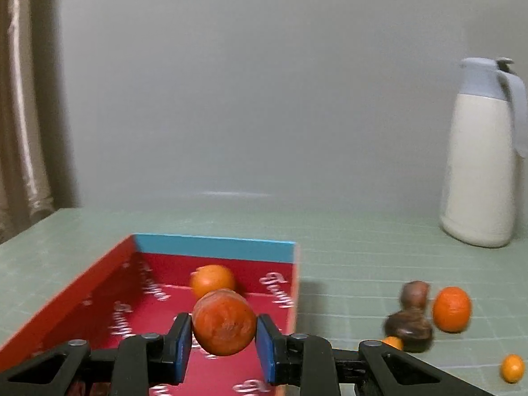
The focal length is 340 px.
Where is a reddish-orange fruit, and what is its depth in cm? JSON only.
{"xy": [210, 278], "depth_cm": 29.3}
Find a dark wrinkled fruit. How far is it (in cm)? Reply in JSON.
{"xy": [407, 324], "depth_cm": 22.6}
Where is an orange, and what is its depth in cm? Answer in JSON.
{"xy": [452, 306], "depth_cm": 22.9}
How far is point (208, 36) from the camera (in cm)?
49.6
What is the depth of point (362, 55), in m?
0.439
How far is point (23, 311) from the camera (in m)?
0.302
